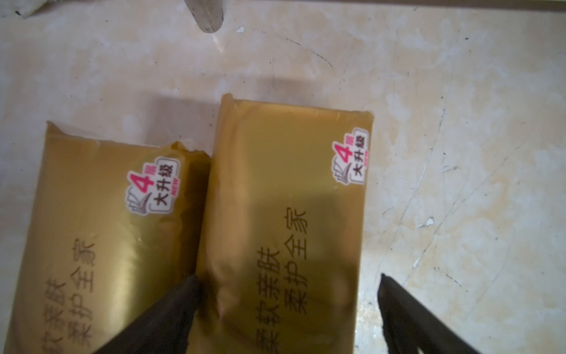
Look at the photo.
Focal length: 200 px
Getting the TCP in line with the straddled gold pack at column 284, row 215 takes zero centimetres to the left and three centimetres up.
